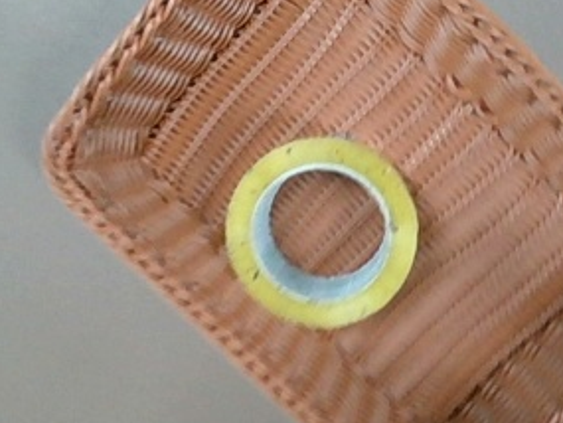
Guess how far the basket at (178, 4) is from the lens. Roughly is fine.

about 0.44m

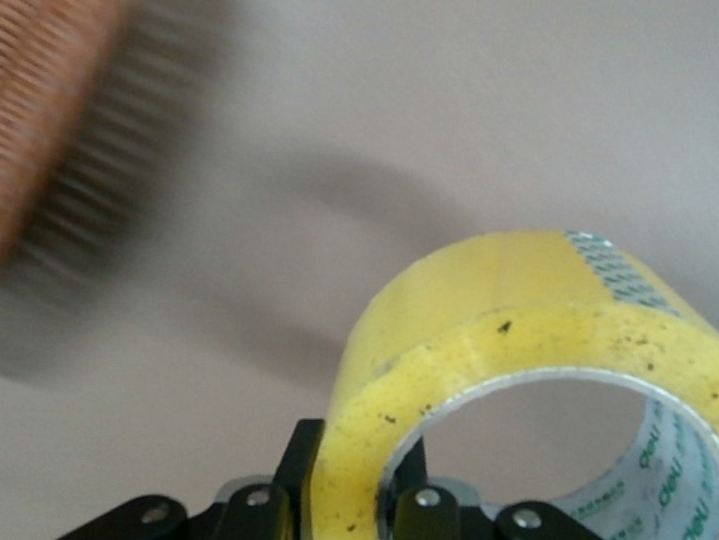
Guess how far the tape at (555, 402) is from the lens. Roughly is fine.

about 0.31m

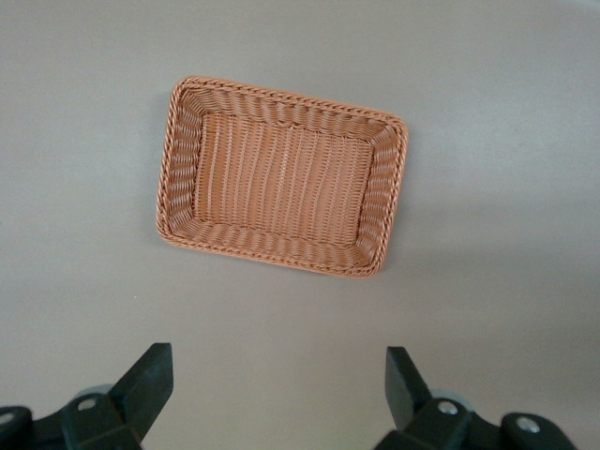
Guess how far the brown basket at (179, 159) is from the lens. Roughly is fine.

about 0.54m

